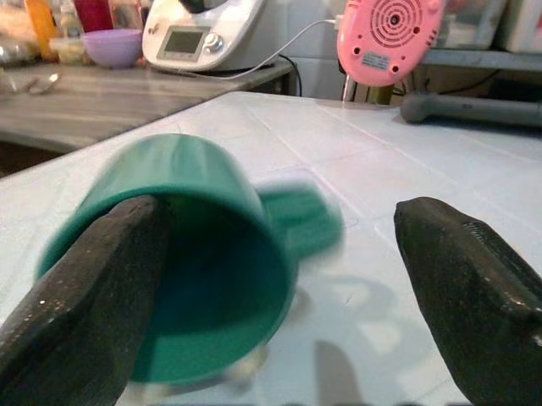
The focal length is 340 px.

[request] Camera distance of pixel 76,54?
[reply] roughly 89.0 centimeters
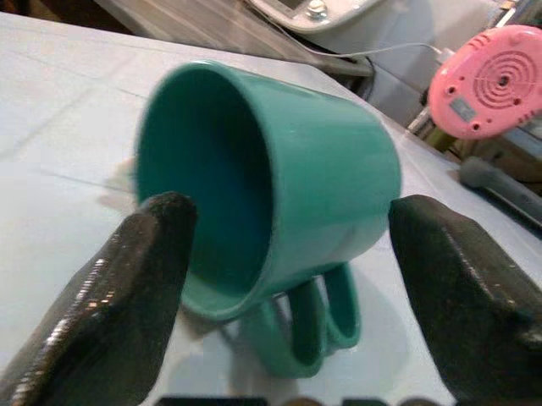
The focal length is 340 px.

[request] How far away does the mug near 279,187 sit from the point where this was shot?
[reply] roughly 9.0 centimeters
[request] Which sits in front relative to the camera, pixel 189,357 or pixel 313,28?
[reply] pixel 189,357
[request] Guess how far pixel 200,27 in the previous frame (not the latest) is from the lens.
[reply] roughly 74.5 centimeters
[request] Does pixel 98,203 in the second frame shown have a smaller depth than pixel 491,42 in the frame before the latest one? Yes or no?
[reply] yes
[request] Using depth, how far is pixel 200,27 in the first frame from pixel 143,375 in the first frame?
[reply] roughly 77.1 centimeters
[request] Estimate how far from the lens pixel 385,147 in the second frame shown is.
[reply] roughly 13.3 centimeters
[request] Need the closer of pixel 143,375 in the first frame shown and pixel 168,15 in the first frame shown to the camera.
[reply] pixel 143,375 in the first frame shown
